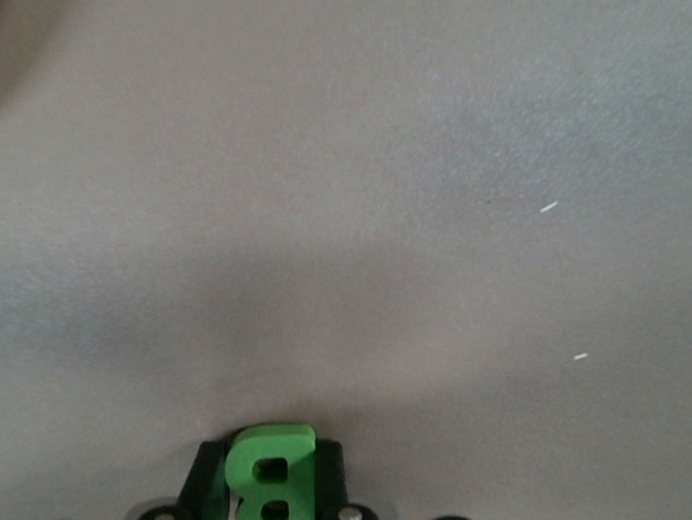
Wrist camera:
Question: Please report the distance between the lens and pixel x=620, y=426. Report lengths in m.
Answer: 0.158m

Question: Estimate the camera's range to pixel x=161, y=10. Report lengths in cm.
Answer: 15.0cm

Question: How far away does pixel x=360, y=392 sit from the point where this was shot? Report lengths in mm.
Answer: 157mm

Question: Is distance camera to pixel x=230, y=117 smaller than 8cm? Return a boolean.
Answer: False

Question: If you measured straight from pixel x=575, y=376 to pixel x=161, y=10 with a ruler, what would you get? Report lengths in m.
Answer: 0.151m

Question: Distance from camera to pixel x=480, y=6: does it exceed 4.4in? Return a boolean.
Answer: True

